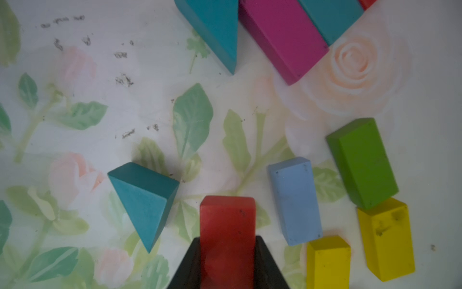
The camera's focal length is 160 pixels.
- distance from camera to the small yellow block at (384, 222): 13 centimetres.
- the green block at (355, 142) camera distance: 12 centimetres.
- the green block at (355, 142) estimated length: 6 centimetres.
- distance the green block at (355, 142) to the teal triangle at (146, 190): 15 centimetres.
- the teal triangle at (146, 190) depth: 10 centimetres.
